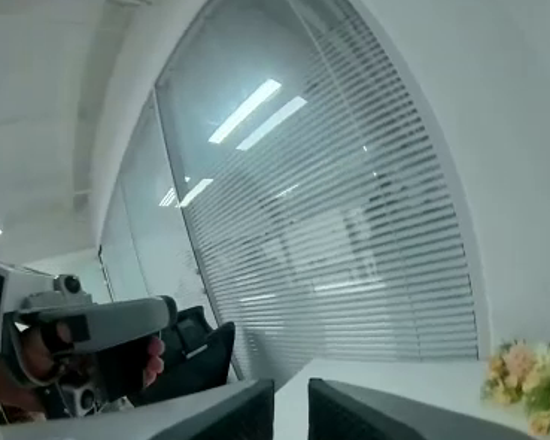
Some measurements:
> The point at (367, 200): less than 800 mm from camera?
yes
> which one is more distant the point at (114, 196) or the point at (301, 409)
the point at (114, 196)
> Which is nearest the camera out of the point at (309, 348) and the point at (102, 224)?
the point at (309, 348)
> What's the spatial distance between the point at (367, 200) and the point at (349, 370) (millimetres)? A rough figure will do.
480 mm
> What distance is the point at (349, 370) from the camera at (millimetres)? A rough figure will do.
523 mm
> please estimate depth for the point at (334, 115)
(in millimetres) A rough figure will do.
623 mm
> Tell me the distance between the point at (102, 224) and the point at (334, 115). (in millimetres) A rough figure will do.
3848 mm
